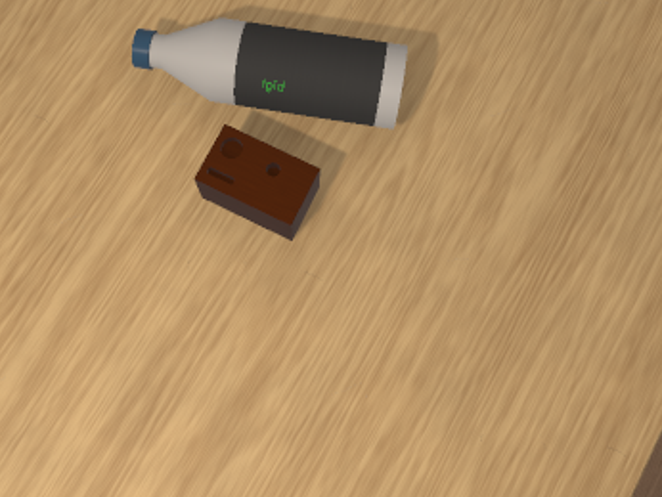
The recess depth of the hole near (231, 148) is 7 mm.
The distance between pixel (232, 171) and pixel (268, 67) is 80 mm.
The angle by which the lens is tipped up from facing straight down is 12°.
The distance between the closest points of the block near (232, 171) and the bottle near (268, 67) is 24 mm.
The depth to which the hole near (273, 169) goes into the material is 9 mm.
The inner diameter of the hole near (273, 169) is 10 mm.
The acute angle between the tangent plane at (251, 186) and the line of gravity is 90°.
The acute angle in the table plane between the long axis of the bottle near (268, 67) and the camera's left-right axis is 9°.
